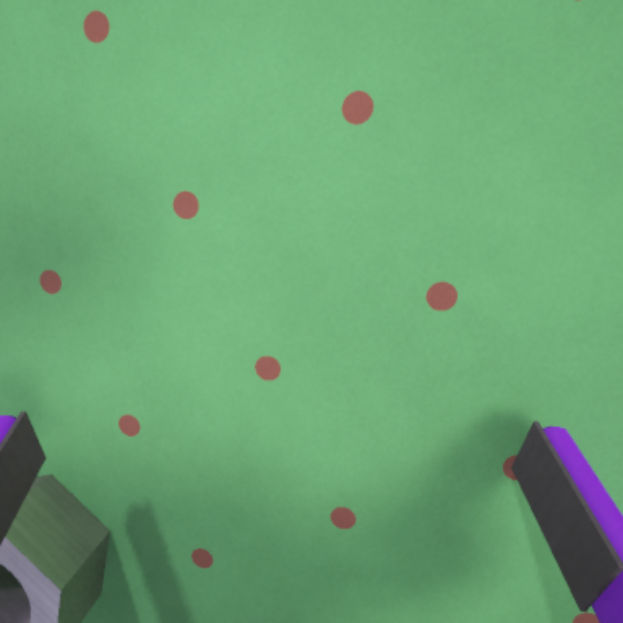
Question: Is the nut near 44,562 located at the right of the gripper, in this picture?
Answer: Nope.

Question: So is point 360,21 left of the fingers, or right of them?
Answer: Right.

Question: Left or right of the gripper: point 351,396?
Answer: Right.

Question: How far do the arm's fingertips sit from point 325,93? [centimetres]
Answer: 6.8 cm.

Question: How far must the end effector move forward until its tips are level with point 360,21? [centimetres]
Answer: 4.0 cm.

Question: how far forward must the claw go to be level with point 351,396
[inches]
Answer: 0.5 in.

